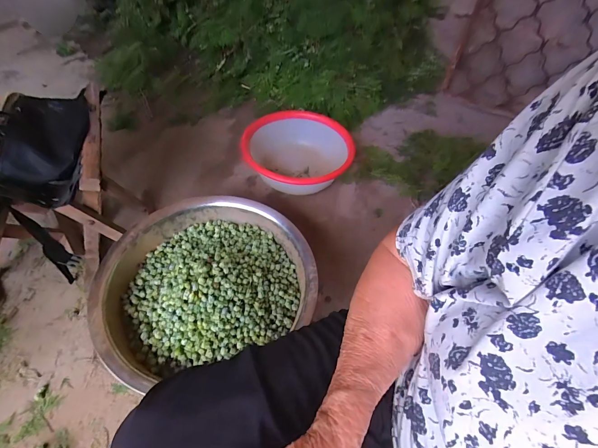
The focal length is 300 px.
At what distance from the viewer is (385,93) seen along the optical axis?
1.283 meters

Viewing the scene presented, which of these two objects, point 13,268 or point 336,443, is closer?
point 336,443

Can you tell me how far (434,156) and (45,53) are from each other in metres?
1.694

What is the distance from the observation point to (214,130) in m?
1.098

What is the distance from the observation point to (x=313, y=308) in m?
0.625

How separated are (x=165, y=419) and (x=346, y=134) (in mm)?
957

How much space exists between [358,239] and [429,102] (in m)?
0.867

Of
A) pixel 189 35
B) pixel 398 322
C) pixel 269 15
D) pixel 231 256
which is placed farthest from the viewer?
pixel 189 35

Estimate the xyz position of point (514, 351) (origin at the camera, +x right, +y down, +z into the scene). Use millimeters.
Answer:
(129, 76, 176)

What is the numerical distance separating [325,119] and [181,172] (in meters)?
0.520

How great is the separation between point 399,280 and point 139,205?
0.777 m

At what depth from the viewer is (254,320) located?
0.622m

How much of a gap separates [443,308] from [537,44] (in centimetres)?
141.9

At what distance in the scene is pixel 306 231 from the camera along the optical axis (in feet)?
3.038

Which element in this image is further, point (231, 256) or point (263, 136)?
point (263, 136)

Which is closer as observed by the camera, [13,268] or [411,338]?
[411,338]

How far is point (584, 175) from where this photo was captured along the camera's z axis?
14.7 centimetres

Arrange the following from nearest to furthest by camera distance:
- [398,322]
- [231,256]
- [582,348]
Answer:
[582,348] < [398,322] < [231,256]

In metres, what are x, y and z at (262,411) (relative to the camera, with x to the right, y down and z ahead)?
(-0.032, 0.162, 0.256)

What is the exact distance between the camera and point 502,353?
0.181 m

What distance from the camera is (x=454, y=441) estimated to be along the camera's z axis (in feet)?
0.662

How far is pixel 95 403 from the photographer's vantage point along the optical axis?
0.604 m

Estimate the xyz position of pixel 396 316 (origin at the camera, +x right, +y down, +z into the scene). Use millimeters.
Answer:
(87, 83, 265)
